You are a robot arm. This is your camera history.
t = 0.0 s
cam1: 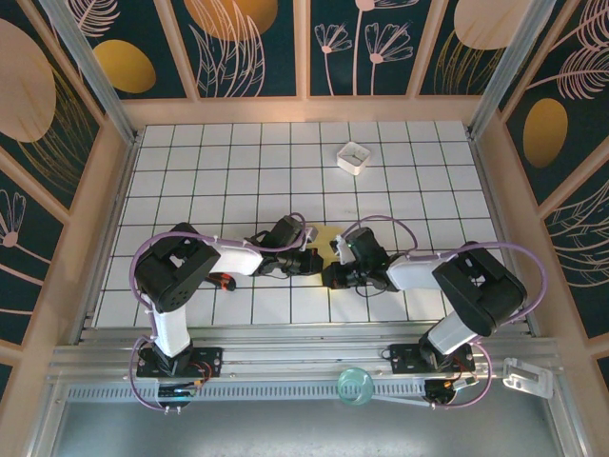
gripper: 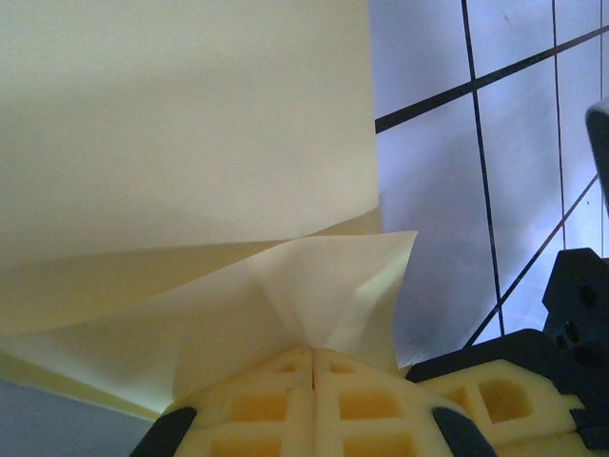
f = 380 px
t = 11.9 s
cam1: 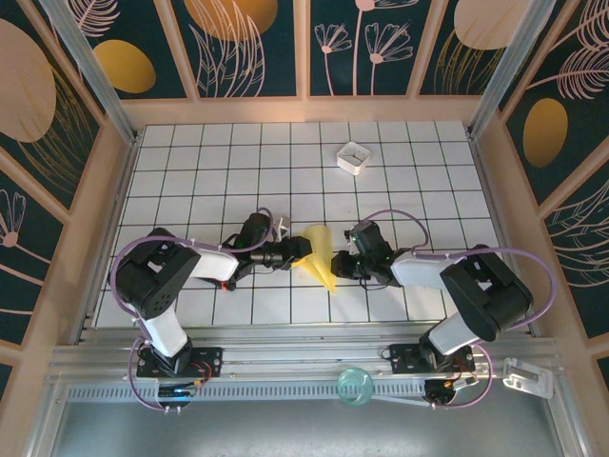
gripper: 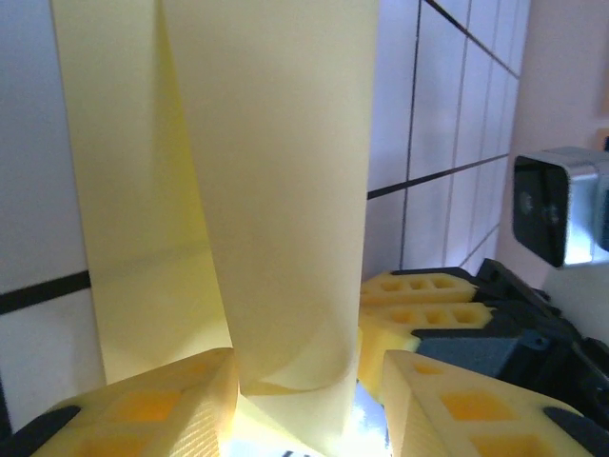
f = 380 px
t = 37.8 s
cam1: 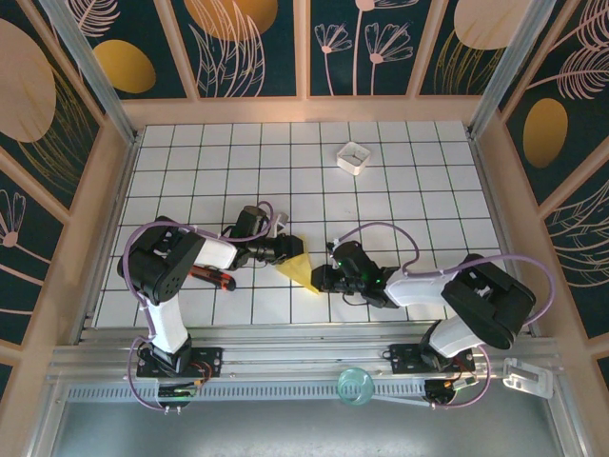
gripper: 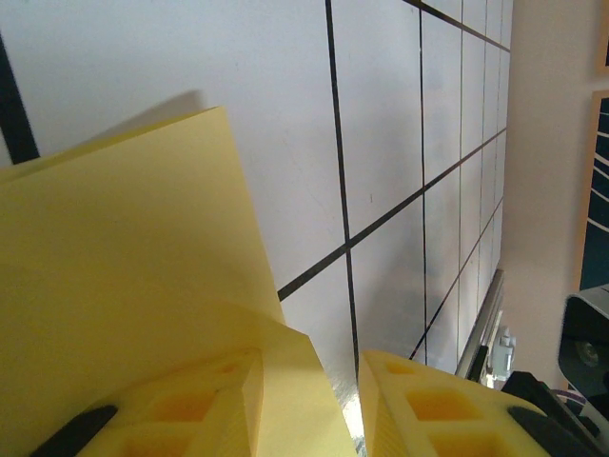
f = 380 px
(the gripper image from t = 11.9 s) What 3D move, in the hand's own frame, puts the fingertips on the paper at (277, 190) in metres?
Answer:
0.007 m left, 0.044 m up, 0.009 m forward
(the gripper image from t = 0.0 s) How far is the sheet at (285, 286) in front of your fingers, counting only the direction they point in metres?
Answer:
Approximately 0.006 m
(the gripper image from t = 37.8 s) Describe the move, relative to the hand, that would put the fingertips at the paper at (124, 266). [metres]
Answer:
0.036 m left, 0.034 m up, 0.008 m back
